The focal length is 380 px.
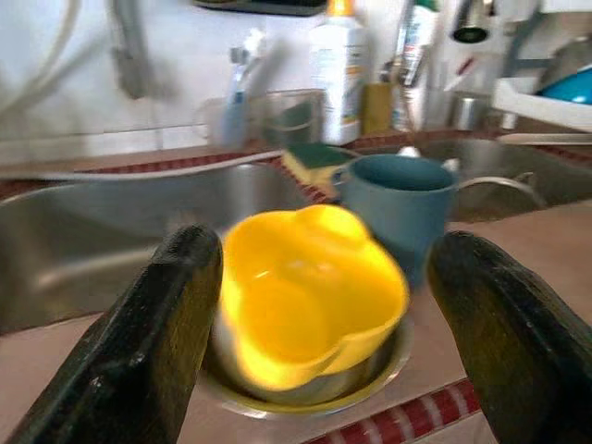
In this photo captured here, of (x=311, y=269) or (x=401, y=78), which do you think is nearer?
(x=311, y=269)

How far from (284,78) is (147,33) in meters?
0.232

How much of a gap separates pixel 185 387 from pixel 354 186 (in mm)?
221

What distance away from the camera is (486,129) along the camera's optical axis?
31.72 inches

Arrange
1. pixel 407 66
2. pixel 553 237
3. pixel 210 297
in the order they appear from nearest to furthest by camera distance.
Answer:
pixel 210 297
pixel 553 237
pixel 407 66

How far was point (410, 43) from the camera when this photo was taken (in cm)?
69.5

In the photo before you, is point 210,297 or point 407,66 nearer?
point 210,297

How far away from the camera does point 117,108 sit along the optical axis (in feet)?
1.937

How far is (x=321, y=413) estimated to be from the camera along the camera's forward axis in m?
0.199

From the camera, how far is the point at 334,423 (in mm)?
210

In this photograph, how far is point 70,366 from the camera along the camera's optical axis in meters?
0.058

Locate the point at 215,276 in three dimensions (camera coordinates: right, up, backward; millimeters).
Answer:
(-22, -15, -98)

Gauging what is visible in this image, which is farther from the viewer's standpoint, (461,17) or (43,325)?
(461,17)

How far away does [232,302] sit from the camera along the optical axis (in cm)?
20.6

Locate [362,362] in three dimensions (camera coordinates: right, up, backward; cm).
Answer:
(3.5, -8.1, -21.0)

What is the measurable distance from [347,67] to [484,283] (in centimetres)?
58.9

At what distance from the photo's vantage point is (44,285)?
1.741 feet

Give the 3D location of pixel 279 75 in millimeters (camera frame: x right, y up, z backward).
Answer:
(-35, 256, -667)

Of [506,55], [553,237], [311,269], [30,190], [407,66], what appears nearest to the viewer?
[311,269]

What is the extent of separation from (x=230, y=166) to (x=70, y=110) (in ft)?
0.833

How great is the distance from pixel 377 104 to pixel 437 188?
481 millimetres

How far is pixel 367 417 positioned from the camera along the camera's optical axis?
0.214 m

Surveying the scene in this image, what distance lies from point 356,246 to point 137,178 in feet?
1.350
